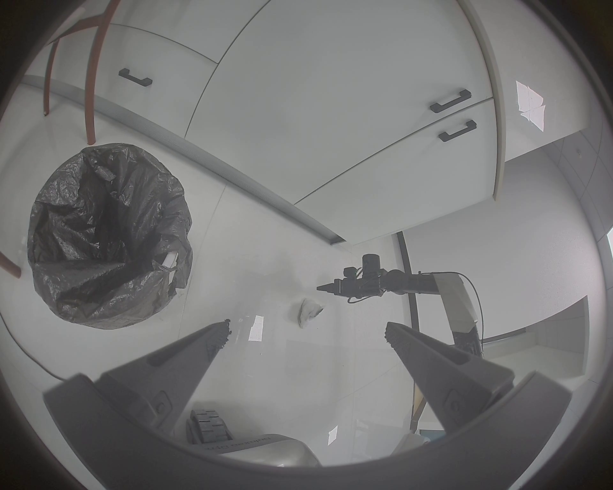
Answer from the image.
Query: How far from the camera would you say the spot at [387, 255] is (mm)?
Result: It's 1638 mm away.
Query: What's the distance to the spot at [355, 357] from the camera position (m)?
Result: Maybe 0.750 m.
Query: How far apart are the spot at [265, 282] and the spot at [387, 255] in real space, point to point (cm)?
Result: 148.7 cm
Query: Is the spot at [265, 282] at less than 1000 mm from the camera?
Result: Yep.
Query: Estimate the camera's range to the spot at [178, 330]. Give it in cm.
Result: Maybe 30.3 cm.
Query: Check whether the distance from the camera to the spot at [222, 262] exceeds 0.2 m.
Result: Yep.
